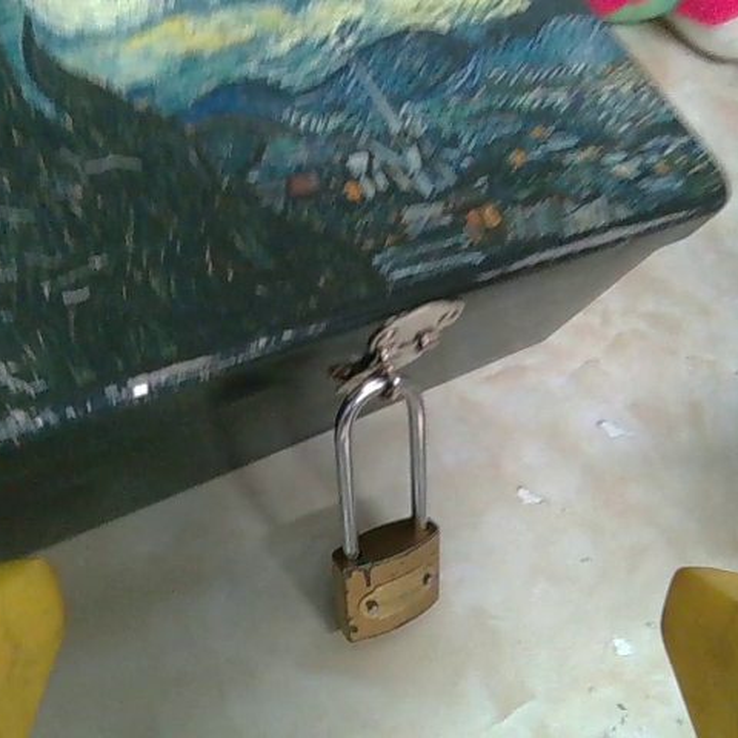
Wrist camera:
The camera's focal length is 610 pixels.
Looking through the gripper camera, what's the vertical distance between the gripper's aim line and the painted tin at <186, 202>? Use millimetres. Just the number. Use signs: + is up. +52
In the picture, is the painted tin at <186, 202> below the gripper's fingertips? no
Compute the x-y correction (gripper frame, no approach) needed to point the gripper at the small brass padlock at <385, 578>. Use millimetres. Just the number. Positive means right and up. [+6, -42]
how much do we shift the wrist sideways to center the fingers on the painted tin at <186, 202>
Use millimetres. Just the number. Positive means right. -31
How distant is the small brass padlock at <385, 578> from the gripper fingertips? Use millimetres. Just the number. 63
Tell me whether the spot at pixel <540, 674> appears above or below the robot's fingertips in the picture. below
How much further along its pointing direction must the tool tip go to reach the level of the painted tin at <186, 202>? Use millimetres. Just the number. 39
